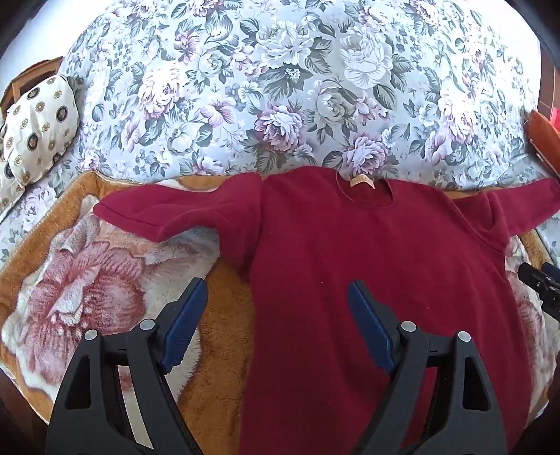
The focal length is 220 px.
Please determine whether the spot at pixel [317, 370] is closer to the camera than the spot at pixel [283, 284].
Answer:
yep
Estimate the depth separation of the spot at pixel [111, 146] relative to the spot at pixel [194, 380]. [centimetres] A rough figure will do. Don't use digits.
Answer:
twenty-one centimetres
Quick sanity check: the spot at pixel [319, 166] more than 80 centimetres out from the camera?
Answer:
nope
Give the depth of the spot at pixel [224, 299] relative to the camera. [centimetres] A rough figure will do. Don't use digits.
Answer:
nineteen centimetres
Tell me the distance from the camera to the spot at pixel [253, 235]. [centimetres] A rough figure will do. Don't use digits.
Answer:
twenty-one centimetres
Estimate, in the real 3D scene, the distance from the spot at pixel [319, 166] to the spot at pixel [111, 146]. [centimetres] A rough figure will do. Don't use digits.
Answer:
forty-four centimetres
